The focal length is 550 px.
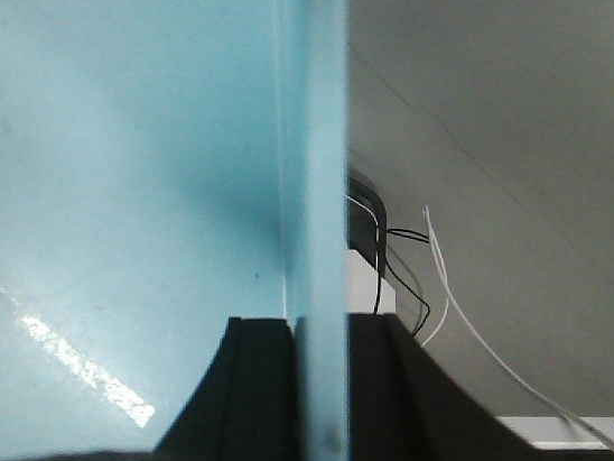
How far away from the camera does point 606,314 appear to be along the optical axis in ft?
3.726

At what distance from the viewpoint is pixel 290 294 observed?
0.557 feet

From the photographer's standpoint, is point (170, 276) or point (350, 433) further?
point (170, 276)

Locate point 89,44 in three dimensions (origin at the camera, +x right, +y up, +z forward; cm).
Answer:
(-6.0, 5.2, 15.2)

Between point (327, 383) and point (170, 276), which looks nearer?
point (327, 383)

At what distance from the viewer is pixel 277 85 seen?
0.159m

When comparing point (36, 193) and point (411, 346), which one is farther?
point (36, 193)

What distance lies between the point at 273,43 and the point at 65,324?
10.5 cm

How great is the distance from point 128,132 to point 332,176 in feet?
0.298

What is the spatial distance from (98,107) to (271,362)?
10.0 centimetres

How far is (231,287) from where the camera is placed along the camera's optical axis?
174 mm

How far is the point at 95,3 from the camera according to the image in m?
0.150

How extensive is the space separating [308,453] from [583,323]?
116.1 cm

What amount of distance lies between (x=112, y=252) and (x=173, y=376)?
0.044 metres

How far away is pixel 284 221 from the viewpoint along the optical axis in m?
0.171

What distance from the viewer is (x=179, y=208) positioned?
0.547 ft

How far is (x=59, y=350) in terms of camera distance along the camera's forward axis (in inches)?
6.85

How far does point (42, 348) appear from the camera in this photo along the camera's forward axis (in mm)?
173

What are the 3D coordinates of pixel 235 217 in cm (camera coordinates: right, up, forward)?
(-2.2, 0.4, 16.9)

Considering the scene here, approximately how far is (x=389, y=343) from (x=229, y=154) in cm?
8.4

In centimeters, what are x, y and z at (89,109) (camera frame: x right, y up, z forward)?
(-6.2, 3.5, 15.8)
